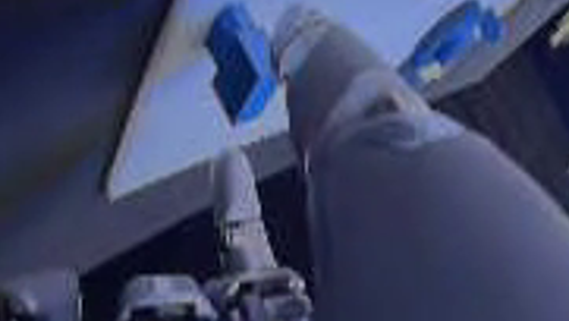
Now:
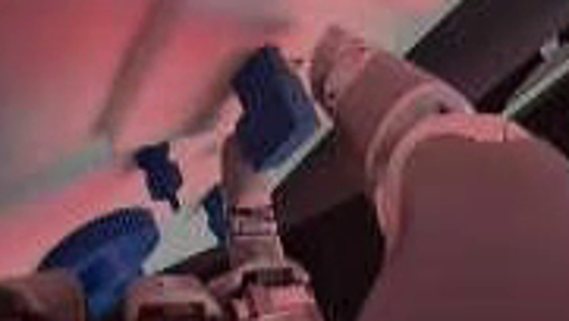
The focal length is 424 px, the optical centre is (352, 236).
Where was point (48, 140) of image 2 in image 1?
out of view
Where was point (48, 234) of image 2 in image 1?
out of view
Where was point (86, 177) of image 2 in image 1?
out of view
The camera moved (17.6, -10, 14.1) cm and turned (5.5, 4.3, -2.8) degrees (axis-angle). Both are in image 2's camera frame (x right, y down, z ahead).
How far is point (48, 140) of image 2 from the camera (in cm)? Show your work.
In image 1: out of view, so can't triangulate
Estimated depth ≈ 9.8 cm
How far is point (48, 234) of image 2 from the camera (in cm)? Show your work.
In image 1: out of view, so can't triangulate
Estimated depth ≈ 14.1 cm
